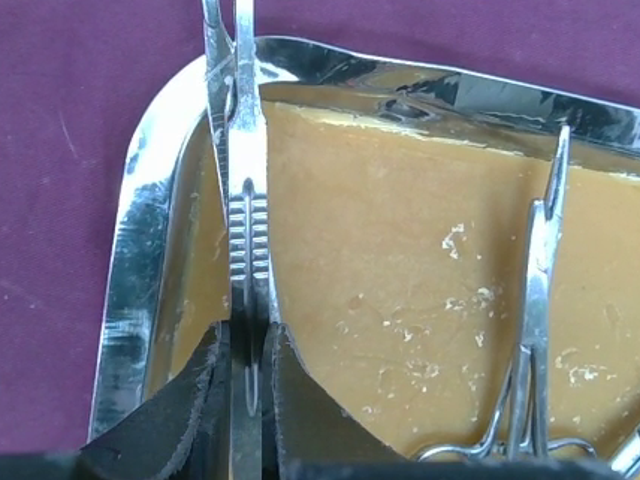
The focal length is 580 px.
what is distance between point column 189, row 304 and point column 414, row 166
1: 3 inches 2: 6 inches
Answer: 1
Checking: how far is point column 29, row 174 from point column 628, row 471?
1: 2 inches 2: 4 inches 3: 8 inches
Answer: 3
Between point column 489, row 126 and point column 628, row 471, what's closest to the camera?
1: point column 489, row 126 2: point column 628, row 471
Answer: 1
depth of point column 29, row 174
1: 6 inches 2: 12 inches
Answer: 1
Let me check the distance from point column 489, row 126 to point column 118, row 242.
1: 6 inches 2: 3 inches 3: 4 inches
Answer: 3
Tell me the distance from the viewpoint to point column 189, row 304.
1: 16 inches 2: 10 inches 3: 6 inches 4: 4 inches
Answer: 3
